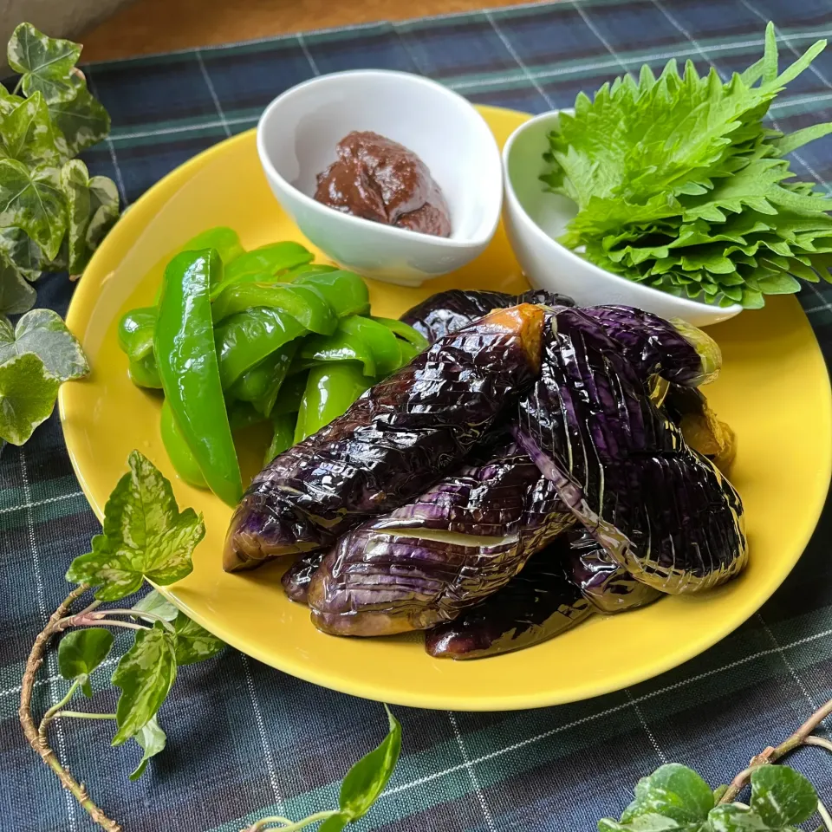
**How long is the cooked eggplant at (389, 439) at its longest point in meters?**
0.118

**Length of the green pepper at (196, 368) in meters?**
0.076

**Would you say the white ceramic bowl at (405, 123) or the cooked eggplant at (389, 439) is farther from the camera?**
white ceramic bowl

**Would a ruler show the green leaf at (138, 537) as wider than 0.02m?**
Yes.

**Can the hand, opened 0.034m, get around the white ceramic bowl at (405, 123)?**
No.

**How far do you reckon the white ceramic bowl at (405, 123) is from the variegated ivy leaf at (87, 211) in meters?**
0.130

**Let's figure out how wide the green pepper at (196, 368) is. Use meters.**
0.018

